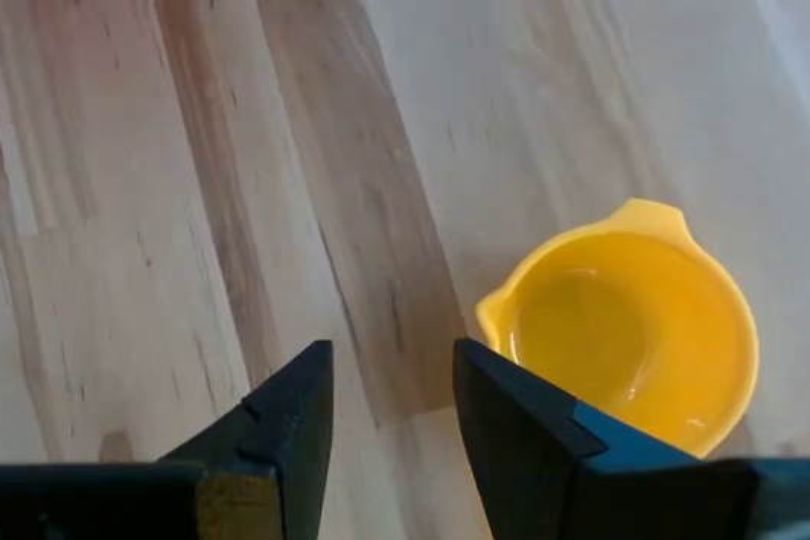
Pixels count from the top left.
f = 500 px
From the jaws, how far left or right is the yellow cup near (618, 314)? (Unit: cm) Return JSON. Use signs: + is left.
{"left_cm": -8.6}
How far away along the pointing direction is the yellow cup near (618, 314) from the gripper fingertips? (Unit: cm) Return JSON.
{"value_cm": 6.6}
